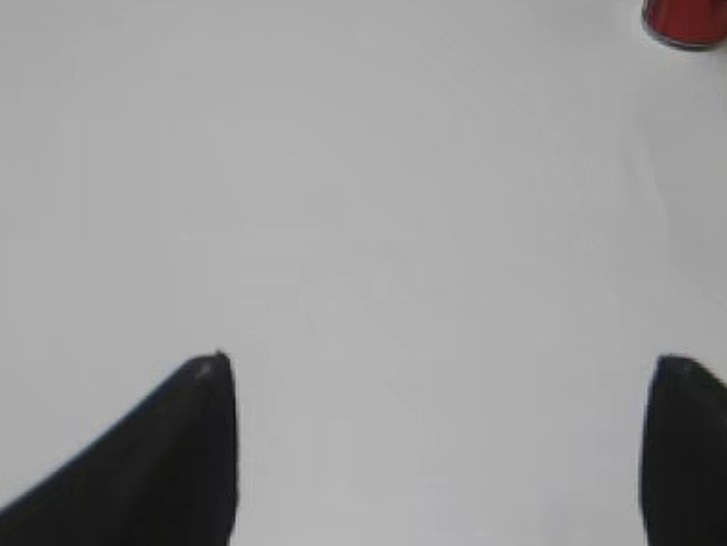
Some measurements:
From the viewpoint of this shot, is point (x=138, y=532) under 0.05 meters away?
No.
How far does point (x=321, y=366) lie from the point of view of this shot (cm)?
Approximately 40.6 centimeters.
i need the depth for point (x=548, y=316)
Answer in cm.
Approximately 42.0 centimeters.
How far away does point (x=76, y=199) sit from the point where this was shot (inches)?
Approximately 18.5 inches.
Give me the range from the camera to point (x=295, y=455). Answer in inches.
Approximately 15.0 inches.
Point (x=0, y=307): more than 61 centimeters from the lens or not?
No.
